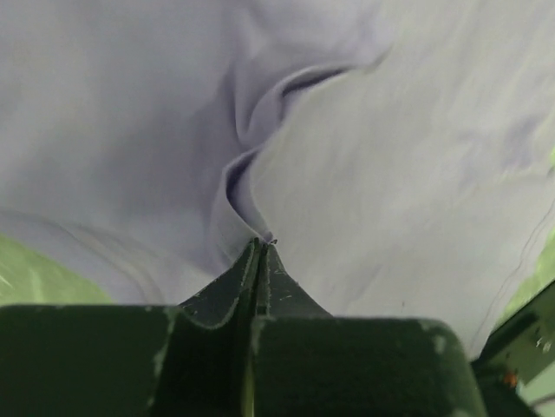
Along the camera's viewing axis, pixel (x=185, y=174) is 17 centimeters out.
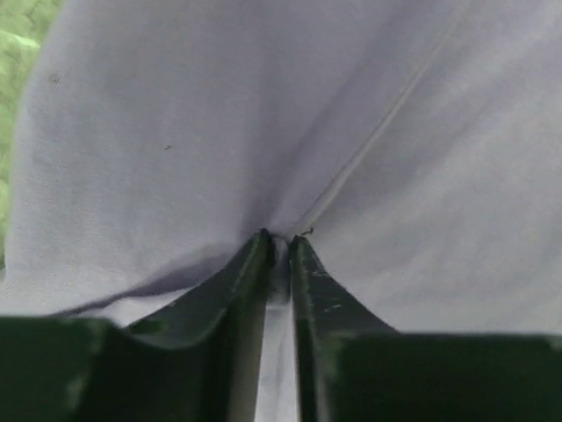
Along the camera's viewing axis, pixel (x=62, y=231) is 15 centimeters out.
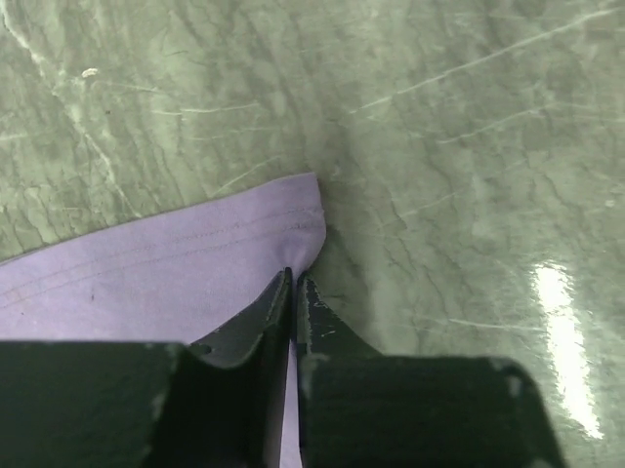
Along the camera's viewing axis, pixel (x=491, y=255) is 14 centimeters out.
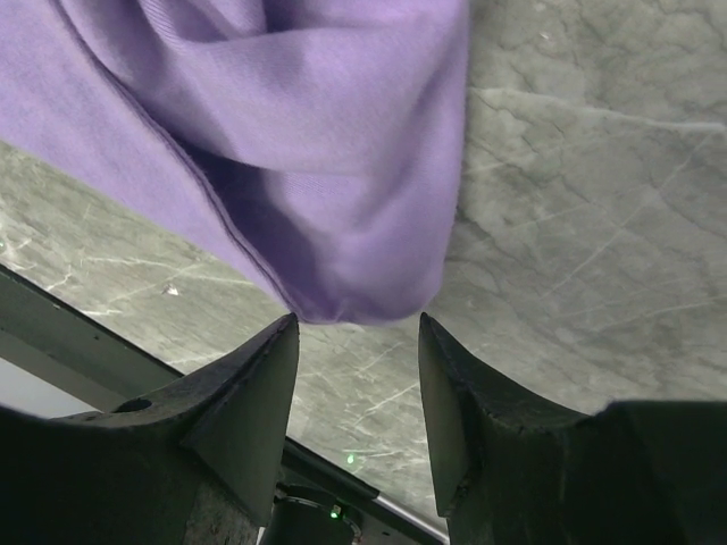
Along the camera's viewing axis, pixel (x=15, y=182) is 19 centimeters out.
